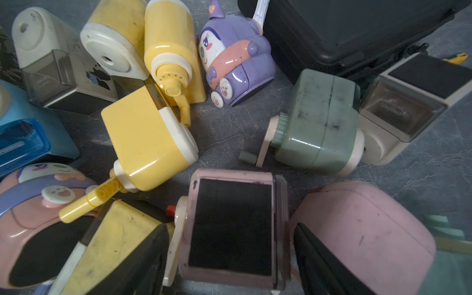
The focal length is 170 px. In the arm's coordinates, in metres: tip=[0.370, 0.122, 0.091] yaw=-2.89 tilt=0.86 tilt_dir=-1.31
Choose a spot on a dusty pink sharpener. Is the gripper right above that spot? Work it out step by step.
Dusty pink sharpener: at (231, 224)
Spot straight below the gripper: (233, 238)
Gap right in the image ≈ 0.000 m
Gap up in the image ≈ 0.006 m
Image right, in the arm's axes = (cos(yaw), sin(yaw)) = (cos(-2.89), sin(-2.89)) = (-0.969, -0.249)
Image up, in the arm's axes = (-sin(yaw), cos(yaw)) = (0.249, -0.969)
Move = gap right × image right + gap up × image up = 0.000 × (-0.969, -0.249) + 0.006 × (0.249, -0.969) = (0.001, -0.006) m
New position = tip + move = (0.370, 0.122) + (0.001, -0.006) = (0.371, 0.116) m
Distance to move = √(0.001² + (-0.006)²) = 0.006 m
Lined up (within 0.02 m)? 0.006 < 0.02, so yes
